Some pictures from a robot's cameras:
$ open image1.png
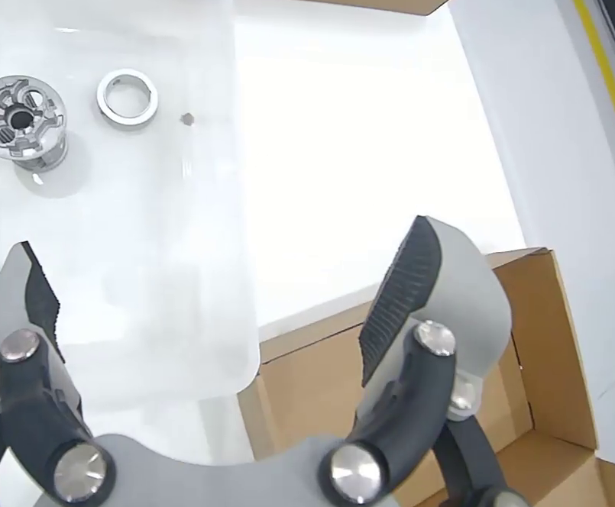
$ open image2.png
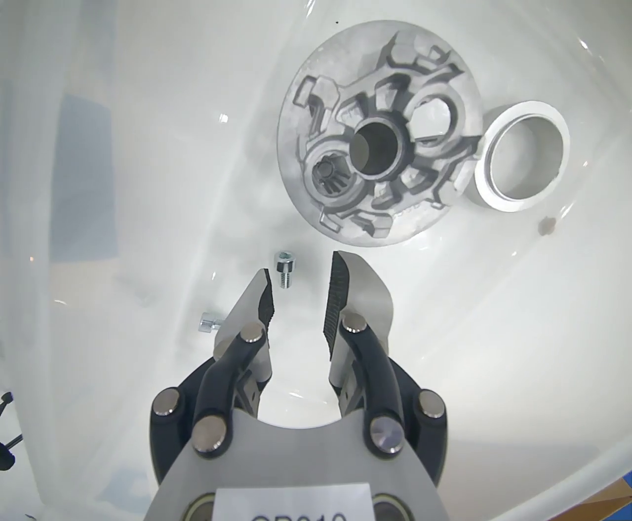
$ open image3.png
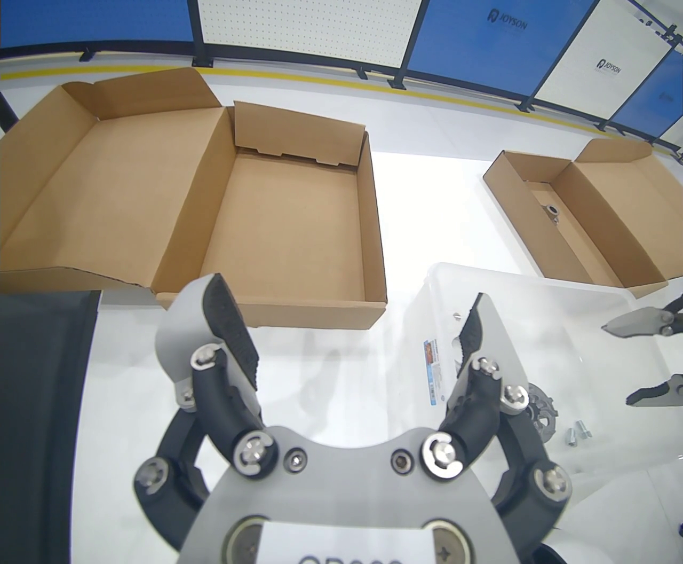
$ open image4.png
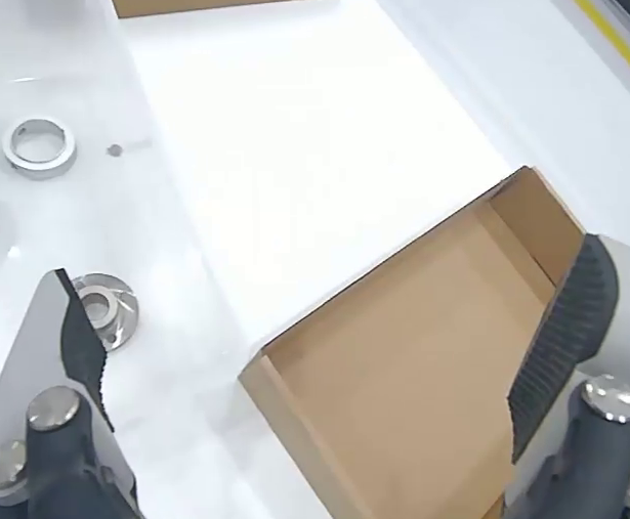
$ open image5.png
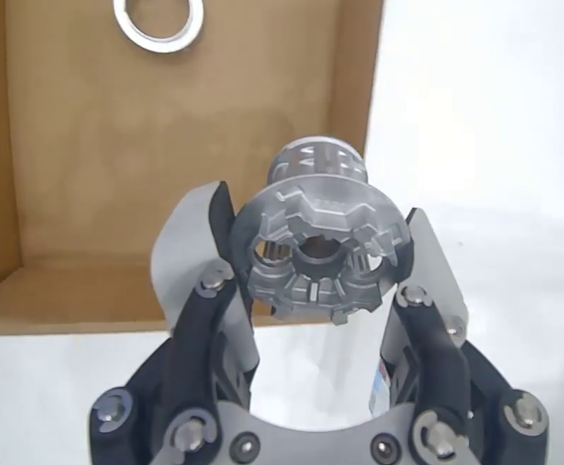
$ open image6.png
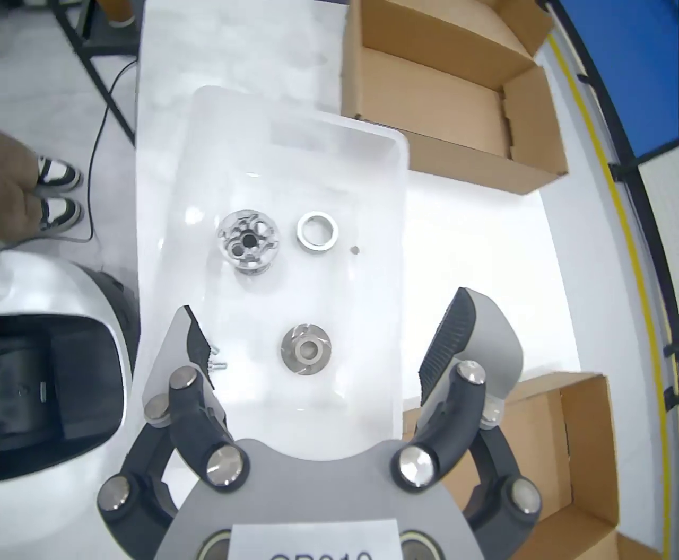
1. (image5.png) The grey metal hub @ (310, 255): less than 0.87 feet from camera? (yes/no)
yes
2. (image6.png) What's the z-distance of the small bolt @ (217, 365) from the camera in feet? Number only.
0.8
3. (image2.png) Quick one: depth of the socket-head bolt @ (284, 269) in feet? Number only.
0.5
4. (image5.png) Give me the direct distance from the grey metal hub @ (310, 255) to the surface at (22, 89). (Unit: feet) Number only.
0.7
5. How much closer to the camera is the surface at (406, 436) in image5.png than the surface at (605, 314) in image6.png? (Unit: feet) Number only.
3.4
